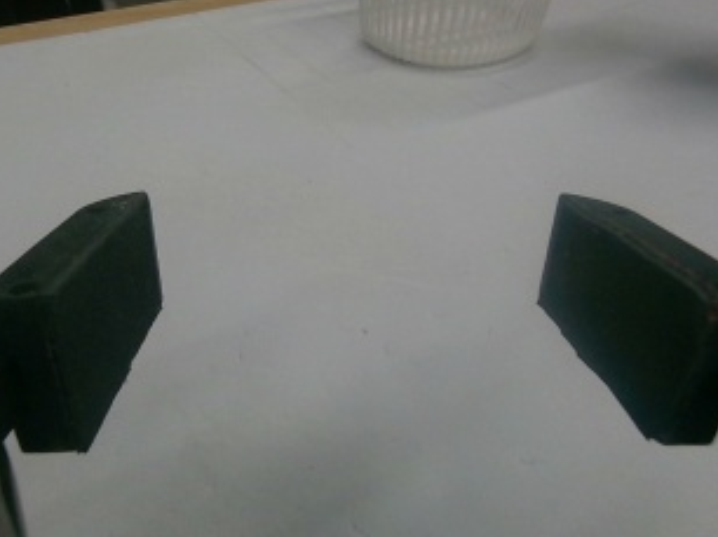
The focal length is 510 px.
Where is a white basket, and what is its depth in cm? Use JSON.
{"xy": [442, 19], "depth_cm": 30.0}
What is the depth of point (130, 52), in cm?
33.6
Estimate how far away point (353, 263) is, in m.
0.195
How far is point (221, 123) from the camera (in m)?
0.270
